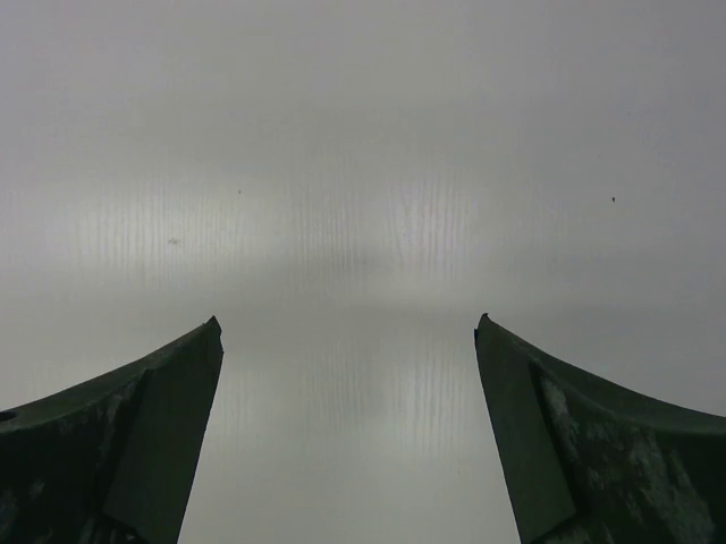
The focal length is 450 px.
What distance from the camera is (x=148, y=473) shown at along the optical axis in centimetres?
9.8

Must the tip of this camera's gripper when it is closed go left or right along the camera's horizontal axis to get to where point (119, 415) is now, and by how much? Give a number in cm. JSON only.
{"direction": "left", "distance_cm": 4.3}

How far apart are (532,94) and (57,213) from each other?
13.13 inches

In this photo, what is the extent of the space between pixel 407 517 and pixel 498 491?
0.066 m

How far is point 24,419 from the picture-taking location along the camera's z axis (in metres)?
0.074

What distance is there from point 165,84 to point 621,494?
332 mm

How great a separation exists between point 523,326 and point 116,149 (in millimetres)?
303

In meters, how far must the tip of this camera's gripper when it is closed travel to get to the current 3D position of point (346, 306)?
0.156

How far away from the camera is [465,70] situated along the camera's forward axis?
29.8 centimetres

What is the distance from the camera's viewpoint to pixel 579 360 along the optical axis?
30.7cm

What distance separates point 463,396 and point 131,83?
0.311m

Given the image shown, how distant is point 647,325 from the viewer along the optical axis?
306mm

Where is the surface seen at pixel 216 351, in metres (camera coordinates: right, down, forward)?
(-0.049, 0.025, 0.145)

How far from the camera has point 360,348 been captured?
30.6cm

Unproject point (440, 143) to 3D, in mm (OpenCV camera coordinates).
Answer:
(50, -88, 300)

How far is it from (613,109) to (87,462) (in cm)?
34.3

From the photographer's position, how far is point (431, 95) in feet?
0.980

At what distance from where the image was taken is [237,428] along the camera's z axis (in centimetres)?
30.8

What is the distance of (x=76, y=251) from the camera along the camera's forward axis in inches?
11.91

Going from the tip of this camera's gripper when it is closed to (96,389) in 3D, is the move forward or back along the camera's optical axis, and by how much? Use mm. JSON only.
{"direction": "back", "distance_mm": 57}

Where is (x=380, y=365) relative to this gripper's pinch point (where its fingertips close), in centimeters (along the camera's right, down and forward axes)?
(1.6, 4.3, 15.7)

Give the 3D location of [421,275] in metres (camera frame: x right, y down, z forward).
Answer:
(0.038, 0.001, 0.304)
